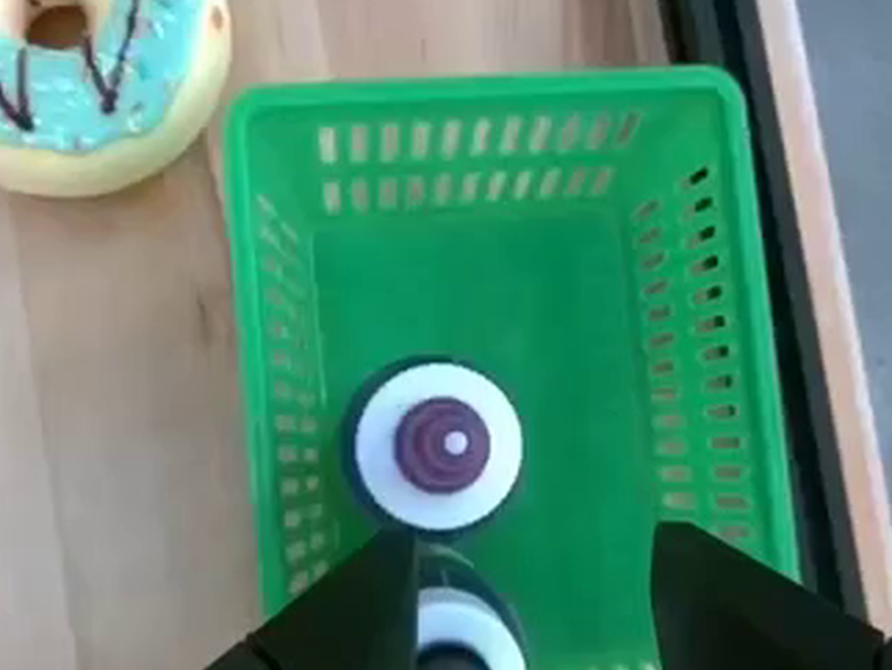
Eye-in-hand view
toward the purple cap at pixel [439, 438], the camera-relative depth direction for the green basket at pixel [488, 220]: closer
The sideways direction that takes the gripper away from the purple cap at pixel [439, 438] is right.
Sliding the purple cap at pixel [439, 438] over to the green basket at pixel [488, 220] would move it in the image in this vertical direction: up.
